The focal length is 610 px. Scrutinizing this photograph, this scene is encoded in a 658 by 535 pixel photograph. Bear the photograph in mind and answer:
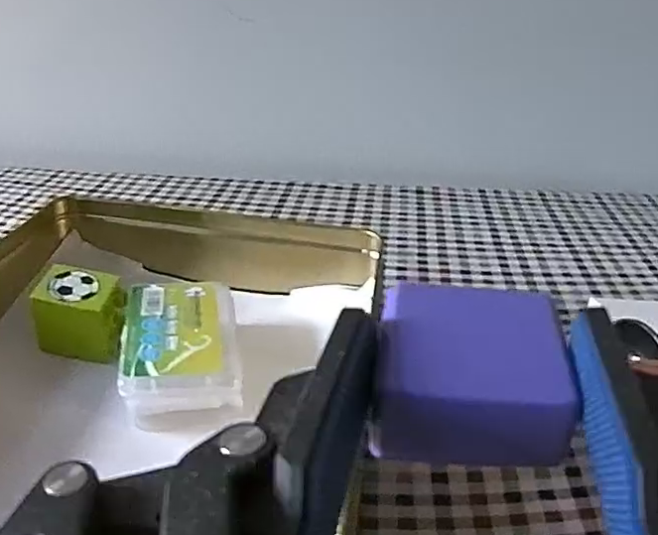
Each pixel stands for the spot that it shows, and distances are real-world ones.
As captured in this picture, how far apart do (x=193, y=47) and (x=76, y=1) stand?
125mm

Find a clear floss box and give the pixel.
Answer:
(180, 352)

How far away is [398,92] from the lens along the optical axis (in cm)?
50.3

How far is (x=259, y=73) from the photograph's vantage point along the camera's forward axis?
50.3 cm

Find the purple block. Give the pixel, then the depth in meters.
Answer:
(470,377), 0.109 meters

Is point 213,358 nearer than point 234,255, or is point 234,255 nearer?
point 213,358

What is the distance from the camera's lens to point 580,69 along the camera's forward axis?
1.583ft

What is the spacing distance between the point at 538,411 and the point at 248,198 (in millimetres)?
410

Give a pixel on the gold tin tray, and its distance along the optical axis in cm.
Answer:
(212,233), 33.0 cm

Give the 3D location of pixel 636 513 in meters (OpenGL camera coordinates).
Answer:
(0.037, -0.034, -0.067)

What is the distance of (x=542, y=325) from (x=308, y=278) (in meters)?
0.218

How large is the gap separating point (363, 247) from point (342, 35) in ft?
0.824

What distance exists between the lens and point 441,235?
0.437 meters

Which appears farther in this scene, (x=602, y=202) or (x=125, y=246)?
(x=602, y=202)

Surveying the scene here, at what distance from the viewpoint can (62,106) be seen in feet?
1.728

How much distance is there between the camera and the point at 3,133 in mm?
542

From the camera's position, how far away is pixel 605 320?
0.347 ft

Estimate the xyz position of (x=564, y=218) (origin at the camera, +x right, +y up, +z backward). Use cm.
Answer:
(19.0, 3.7, -46.5)

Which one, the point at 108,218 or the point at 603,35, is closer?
the point at 108,218

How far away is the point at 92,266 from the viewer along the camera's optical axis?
0.331 m

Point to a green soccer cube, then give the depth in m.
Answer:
(75, 313), 0.261 m
